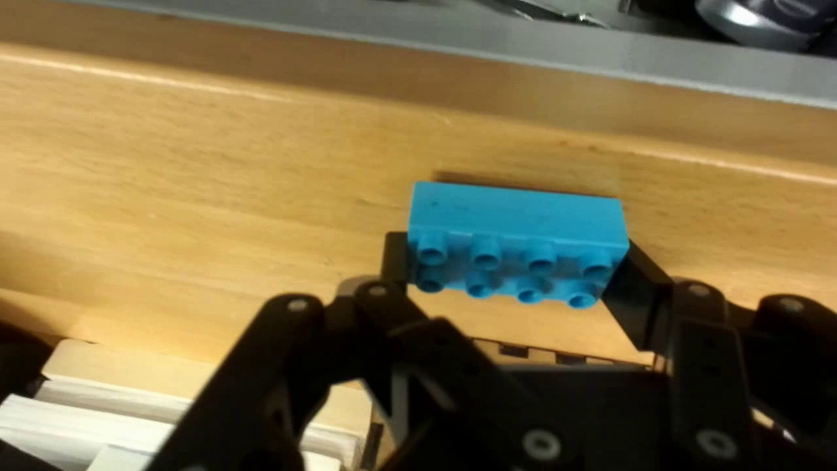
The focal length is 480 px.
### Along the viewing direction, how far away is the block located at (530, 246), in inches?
around 6 inches

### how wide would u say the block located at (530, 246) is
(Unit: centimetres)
around 3 centimetres

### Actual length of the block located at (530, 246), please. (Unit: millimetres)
around 63 millimetres

